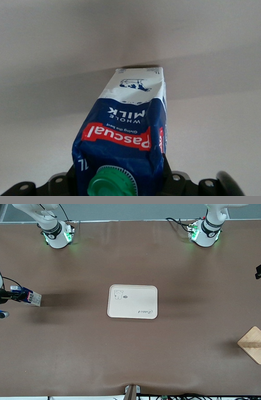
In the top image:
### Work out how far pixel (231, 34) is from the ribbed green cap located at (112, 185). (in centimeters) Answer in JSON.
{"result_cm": 25.5}

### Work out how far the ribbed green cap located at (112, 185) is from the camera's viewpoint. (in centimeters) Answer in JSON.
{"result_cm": 10.5}

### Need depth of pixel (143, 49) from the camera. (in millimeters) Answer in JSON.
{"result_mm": 265}

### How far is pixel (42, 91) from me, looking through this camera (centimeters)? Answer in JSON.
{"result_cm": 32.2}

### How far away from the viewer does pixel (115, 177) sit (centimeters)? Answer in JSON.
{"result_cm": 10.8}

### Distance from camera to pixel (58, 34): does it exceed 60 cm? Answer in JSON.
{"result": false}

